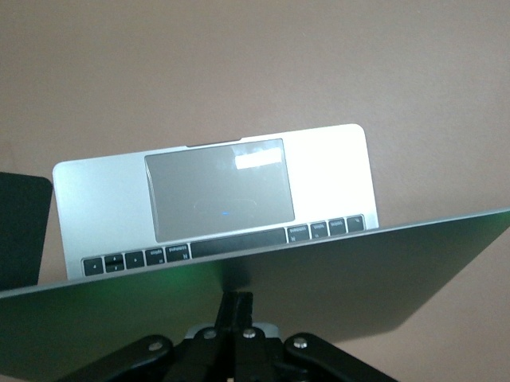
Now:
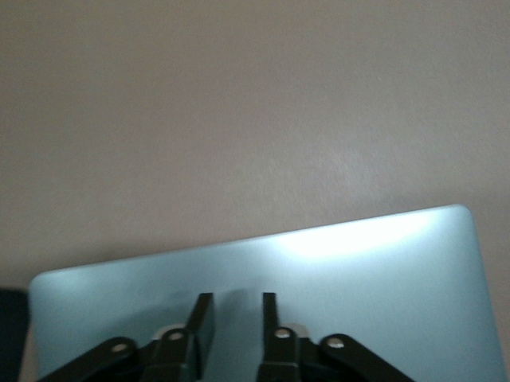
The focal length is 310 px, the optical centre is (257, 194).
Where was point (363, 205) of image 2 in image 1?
[289, 124]
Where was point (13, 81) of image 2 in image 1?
[34, 28]
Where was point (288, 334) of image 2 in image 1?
on the gripper
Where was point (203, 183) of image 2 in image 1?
[174, 105]
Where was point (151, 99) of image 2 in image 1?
[136, 45]
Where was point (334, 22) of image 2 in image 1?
out of view
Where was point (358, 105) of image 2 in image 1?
[287, 53]
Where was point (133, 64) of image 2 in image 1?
[123, 19]
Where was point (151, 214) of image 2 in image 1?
[136, 126]
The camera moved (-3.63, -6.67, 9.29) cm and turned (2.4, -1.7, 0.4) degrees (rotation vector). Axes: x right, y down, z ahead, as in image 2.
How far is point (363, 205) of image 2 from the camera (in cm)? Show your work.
Match in image 1: (289, 124)
Lens distortion: small
With the camera's turn undone = (289, 124) rotated by (-2.4, 1.7, -0.4) degrees = (298, 137)
Shift in y = 137 - 205 = -68 px
Pixels from centre = 137 - 194 = -57 px
Depth = (focal length * move down - pixels from centre * move ahead) / shift = (310 * (-6.67) - (-57) * 9.29) / (-68) = (-2067.7 - (-529.53)) / (-68) = -1538.17 / (-68) = 22.6 cm
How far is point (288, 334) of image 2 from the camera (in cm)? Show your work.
Match in image 1: it moves with the camera, so can't triangulate
Depth ≈ 11.6 cm
